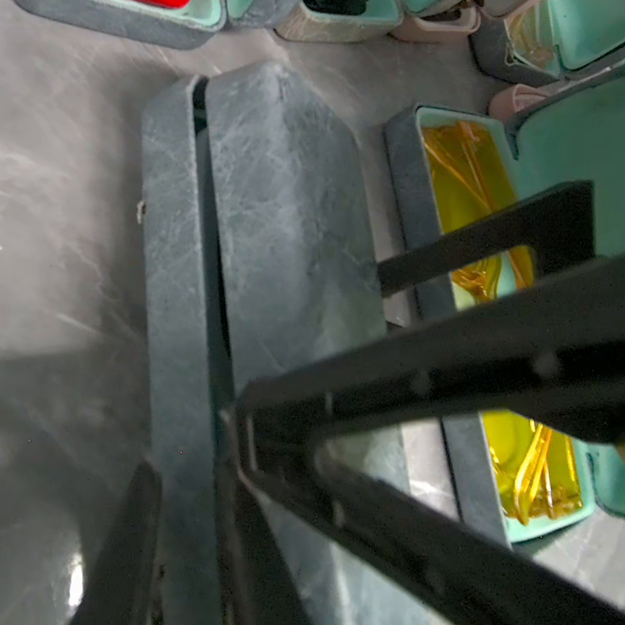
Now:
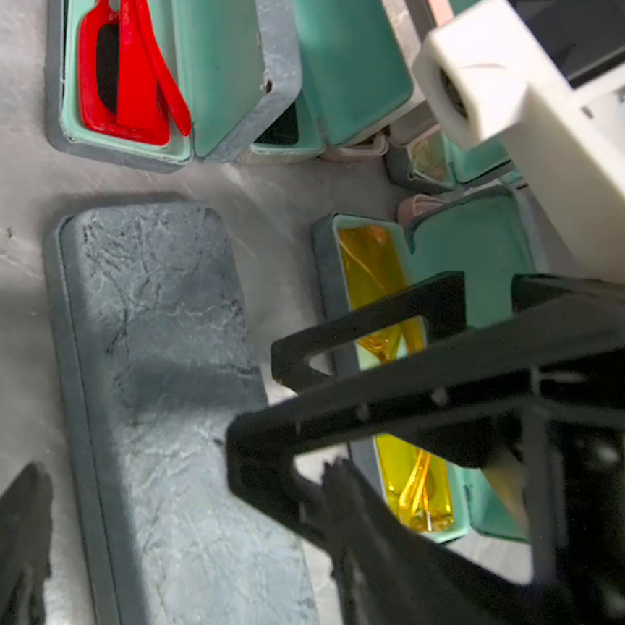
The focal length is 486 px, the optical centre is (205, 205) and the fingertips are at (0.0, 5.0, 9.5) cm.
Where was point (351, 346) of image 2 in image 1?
[444, 279]
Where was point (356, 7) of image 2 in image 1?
out of view
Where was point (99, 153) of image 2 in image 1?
[88, 13]
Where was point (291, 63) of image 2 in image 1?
out of view
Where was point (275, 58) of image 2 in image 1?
out of view
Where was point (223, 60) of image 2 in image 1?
out of view
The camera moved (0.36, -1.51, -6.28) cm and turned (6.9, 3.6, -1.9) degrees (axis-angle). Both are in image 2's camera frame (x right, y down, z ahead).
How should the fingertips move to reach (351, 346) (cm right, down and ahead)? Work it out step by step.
Same point in image 1: (444, 279)
Lens distortion: small
Without the rotation = (444, 279) rotated by (-6.9, -3.6, 1.9) degrees = (409, 345)
Parallax in x = 409 - 351 = 58 px
Pixels from centre = 409 - 205 = 204 px
Depth = (focal length · move right - pixels from centre · move ahead) / parallax = (486 · 0.36 - 204 · (-6.28)) / 58 = (174.96 - (-1281.12)) / 58 = 1456.08 / 58 = 25.1 cm
Right of the camera ≈ 7.6 cm
Down from the camera ≈ 6.8 cm
Offset = (right, down, depth) - fingertips = (7.6, 6.8, 25.1) - (0.0, 5.0, 9.5) = (7.6, 1.8, 15.6) cm
Between the fingers? no
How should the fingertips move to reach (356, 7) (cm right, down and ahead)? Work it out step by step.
Same point in image 1: out of view, so can't triangulate
Depth by eye ≈ 25.3 cm
Right of the camera ≈ 7.9 cm
Down from the camera ≈ -9.7 cm
Offset = (right, down, depth) - fingertips = (7.9, -9.7, 25.3) - (0.0, 5.0, 9.5) = (7.9, -14.7, 15.8) cm
Between the fingers? no
